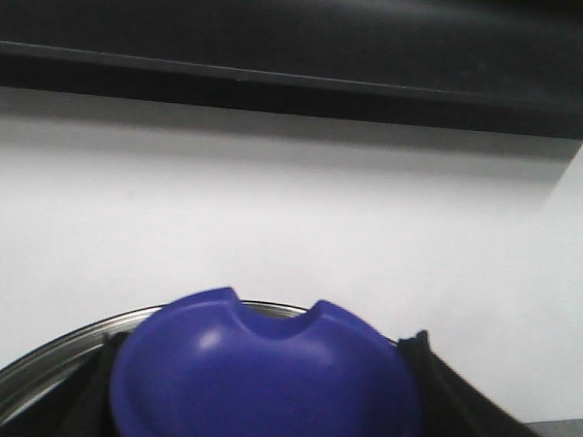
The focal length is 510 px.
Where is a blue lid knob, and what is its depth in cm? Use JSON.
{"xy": [237, 401], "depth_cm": 10.6}
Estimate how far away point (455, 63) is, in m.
0.33
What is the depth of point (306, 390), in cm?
10.9
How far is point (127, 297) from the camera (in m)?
0.39
